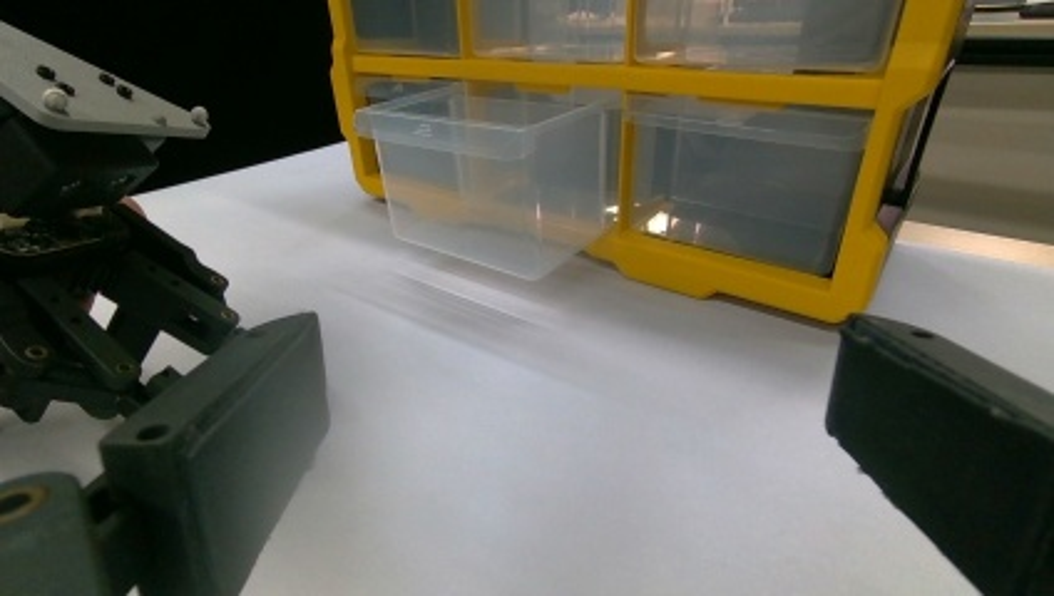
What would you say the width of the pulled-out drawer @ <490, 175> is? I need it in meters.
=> 0.131 meters
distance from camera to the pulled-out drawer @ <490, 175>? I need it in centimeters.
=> 26.1 centimeters
